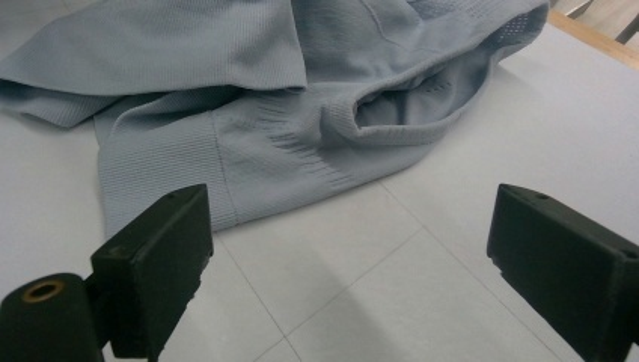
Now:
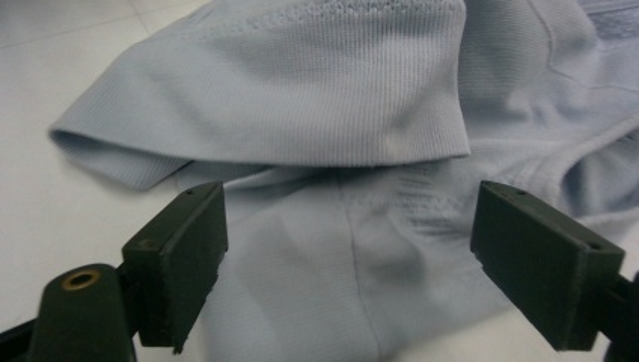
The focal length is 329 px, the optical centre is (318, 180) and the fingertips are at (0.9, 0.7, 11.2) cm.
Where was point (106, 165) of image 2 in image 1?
[33, 108]
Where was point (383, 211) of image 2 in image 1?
[244, 127]
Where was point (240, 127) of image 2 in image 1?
[135, 68]
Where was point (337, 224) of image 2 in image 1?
[206, 131]
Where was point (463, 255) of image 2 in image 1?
[308, 161]
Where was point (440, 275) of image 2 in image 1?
[289, 172]
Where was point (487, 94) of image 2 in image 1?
[331, 52]
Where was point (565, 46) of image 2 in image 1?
[389, 21]
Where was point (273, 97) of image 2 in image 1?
[159, 47]
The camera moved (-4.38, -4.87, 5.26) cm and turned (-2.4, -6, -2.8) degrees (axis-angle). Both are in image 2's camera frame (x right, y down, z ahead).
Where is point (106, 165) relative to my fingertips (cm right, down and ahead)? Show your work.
In image 1: (33, 108)
Lens distortion: small
Without the rotation = (33, 108) rotated by (2.4, 6, 2.8) degrees = (90, 88)
Parallax in y = 88 - 165 = -77 px
Pixels from centre = 88 - 180 = -92 px
Depth = (focal length * move down - pixels from centre * move ahead) / parallax = (329 * (-4.87) - (-92) * 5.26) / (-77) = (-1602.23 - (-483.92)) / (-77) = -1118.31 / (-77) = 14.5 cm
Right of the camera: about -9.5 cm
Down from the camera: about -0.7 cm
From the fingertips = (right, down, depth) - fingertips = (-9.5, -0.7, 14.5) - (0.9, 0.7, 11.2) = (-10.4, -1.4, 3.3) cm
Between the fingers? no
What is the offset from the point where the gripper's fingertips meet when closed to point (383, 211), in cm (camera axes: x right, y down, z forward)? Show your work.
In image 1: (244, 127)
Lens distortion: small
Without the rotation = (244, 127) rotated by (2.4, 6, 2.8) degrees = (282, 111)
Parallax in x = 282 - 383 = -101 px
Pixels from centre = 282 - 318 = -36 px
Depth = (focal length * move right - pixels from centre * move ahead) / parallax = (329 * (-4.38) - (-36) * 5.26) / (-101) = (-1441.02 - (-189.36)) / (-101) = -1251.66 / (-101) = 12.4 cm
Right of the camera = (x - centre x) * depth / focal length = (383 - 318) * 12.4 / 329 = 2.4 cm
Down from the camera = (y - centre y) * depth / focal length = (211 - 180) * 12.4 / 329 = 1.2 cm
From the fingertips = (right, down, depth) - fingertips = (2.4, 1.2, 12.4) - (0.9, 0.7, 11.2) = (1.5, 0.5, 1.2) cm
Between the fingers? maybe
